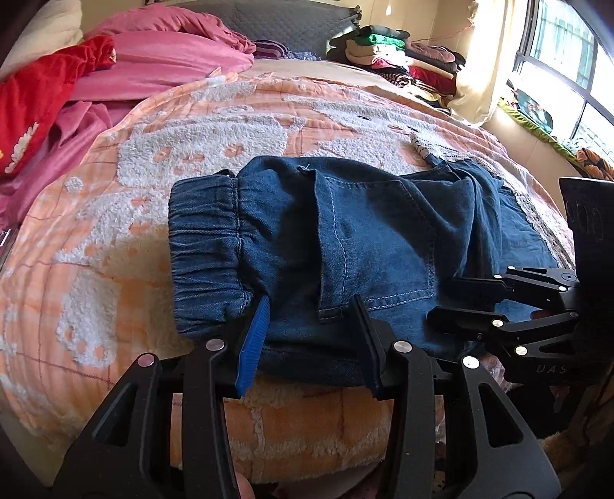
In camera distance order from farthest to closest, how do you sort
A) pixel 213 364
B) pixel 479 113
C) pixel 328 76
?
1. pixel 479 113
2. pixel 328 76
3. pixel 213 364

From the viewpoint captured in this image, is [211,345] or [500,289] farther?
[500,289]

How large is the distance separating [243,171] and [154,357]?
0.11m

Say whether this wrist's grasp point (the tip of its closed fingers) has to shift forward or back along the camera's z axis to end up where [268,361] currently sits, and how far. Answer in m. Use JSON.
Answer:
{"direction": "back", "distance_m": 0.024}

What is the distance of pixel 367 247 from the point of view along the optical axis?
0.446 feet

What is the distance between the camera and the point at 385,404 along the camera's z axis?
11.3 centimetres

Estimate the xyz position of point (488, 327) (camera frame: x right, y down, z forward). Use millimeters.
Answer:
(106, 48, 101)

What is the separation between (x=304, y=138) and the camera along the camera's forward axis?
280 mm

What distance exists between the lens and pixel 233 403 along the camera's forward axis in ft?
0.33

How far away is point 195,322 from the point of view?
98mm

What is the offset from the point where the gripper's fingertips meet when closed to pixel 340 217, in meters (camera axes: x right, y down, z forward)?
(0.021, -0.051, 0.011)

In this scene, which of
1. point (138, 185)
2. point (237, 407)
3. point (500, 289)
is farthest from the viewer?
point (138, 185)

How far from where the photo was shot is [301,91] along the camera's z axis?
17.90 inches

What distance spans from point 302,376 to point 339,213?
3.82 inches

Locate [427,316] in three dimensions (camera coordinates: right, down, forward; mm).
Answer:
(78, 46, 134)

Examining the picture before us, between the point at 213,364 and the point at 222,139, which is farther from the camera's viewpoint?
the point at 222,139

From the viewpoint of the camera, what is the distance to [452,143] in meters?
0.43

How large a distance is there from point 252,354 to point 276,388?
0.162 feet

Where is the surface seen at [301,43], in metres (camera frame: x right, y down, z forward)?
(-0.043, -1.669, 1.427)

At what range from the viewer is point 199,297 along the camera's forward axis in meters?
0.10

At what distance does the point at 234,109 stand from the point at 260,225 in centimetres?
36.0

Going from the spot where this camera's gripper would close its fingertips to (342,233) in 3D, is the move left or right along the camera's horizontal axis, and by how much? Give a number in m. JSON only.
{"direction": "right", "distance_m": 0.021}

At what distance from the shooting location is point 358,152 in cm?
27.5

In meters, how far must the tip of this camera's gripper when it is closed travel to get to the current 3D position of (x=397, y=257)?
0.07

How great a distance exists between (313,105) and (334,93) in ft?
0.48

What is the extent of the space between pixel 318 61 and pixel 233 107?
1.52 metres

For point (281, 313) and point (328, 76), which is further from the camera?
point (328, 76)
